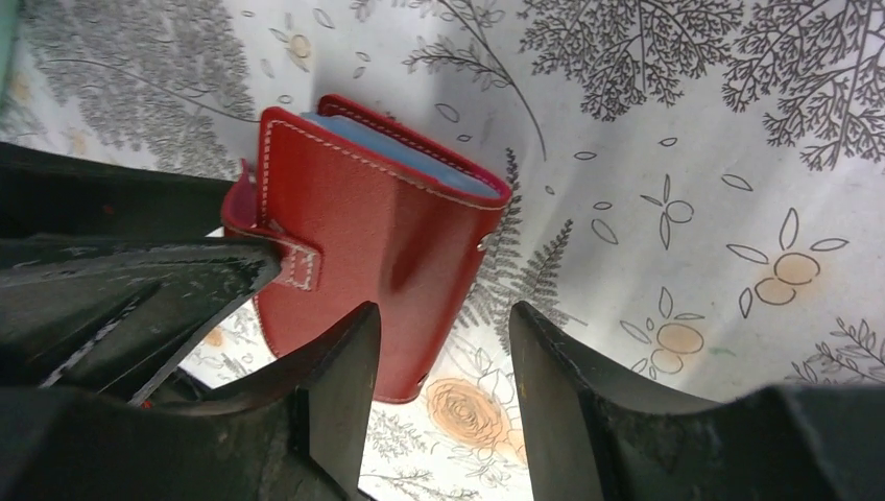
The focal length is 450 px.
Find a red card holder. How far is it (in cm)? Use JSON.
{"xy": [379, 234], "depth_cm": 14.2}
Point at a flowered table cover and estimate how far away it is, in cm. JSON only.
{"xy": [674, 119], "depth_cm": 11.3}
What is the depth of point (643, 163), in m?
0.120
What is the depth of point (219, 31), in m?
0.167
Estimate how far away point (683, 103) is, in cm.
11.0
